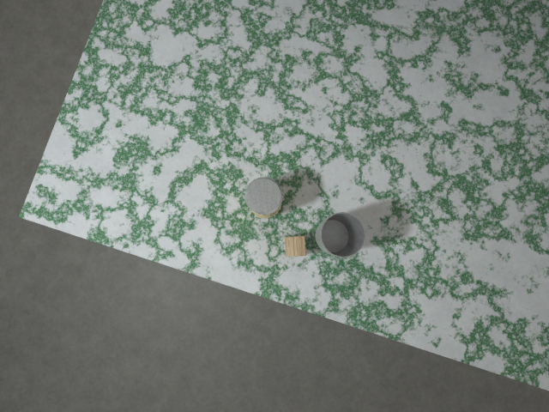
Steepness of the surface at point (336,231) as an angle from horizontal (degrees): 0
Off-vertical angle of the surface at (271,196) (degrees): 90
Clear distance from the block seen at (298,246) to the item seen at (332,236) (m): 0.023
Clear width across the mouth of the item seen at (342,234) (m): 0.080
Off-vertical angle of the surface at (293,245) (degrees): 90
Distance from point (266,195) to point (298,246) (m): 0.137
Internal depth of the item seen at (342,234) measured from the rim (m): 0.127
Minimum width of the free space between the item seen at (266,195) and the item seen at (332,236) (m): 0.087
